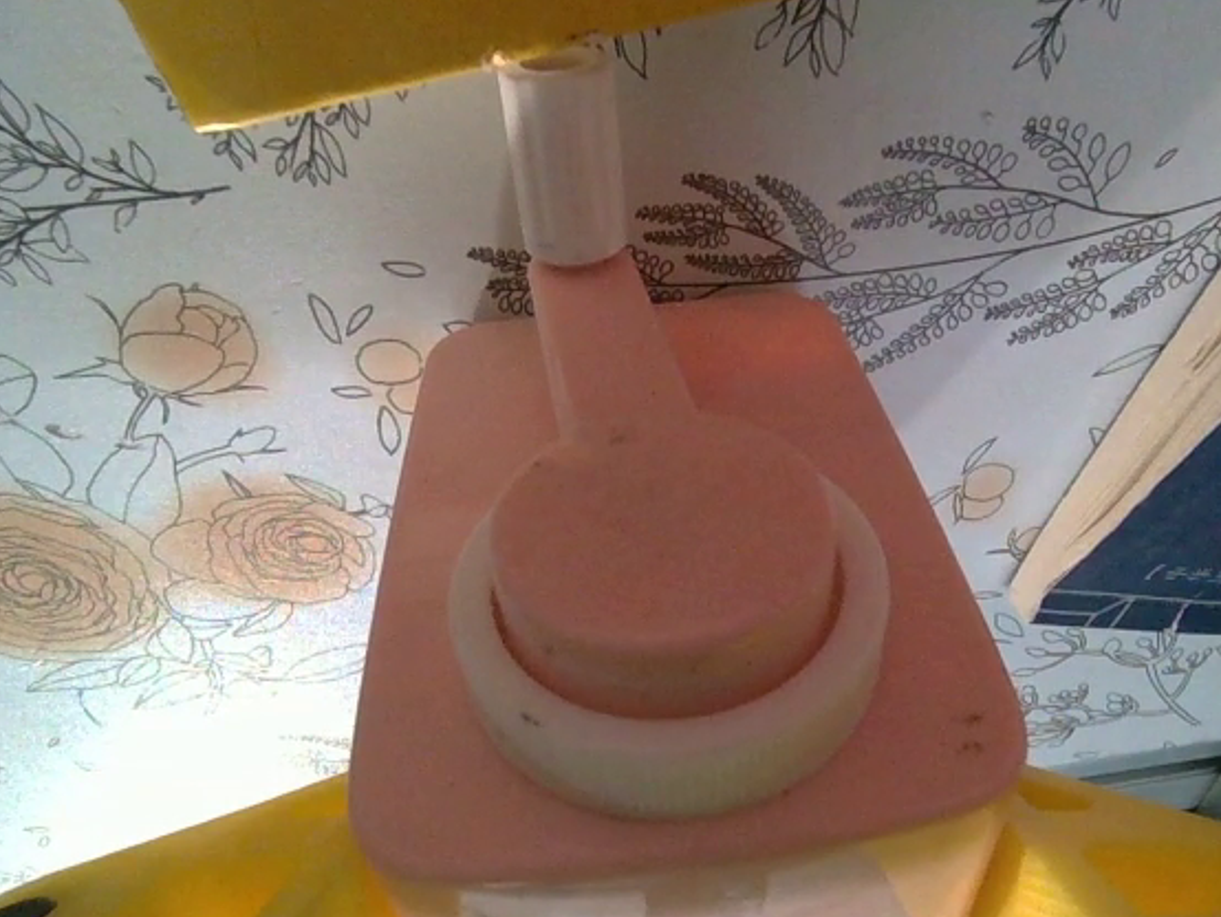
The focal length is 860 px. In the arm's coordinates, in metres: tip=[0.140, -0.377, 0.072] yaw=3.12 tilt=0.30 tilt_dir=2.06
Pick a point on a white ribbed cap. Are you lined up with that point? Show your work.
White ribbed cap: pixel (560, 98)
Going straight down, the gripper lands at: (629, 465)
Error right in the picture ≈ -0.005 m
Error up in the picture ≈ 0.060 m
Picture right, in the arm's axes = (cos(yaw), sin(yaw)) = (cos(3.12), sin(3.12)) = (-1.000, 0.022)
Picture up, in the arm's axes = (-sin(yaw), cos(yaw)) = (-0.022, -1.000)
Move = error right · picture right + error up · picture up = -0.005 · (-1.000, 0.022) + 0.060 · (-0.022, -1.000) = (0.004, -0.060) m
Goal = tip + move = (0.140, -0.377) + (0.004, -0.060) = (0.144, -0.437) m
Length of the move = √(0.004² + (-0.060)²) = 0.060 m
Lined up (within 0.02 m)? 0.060 ≥ 0.02, so no
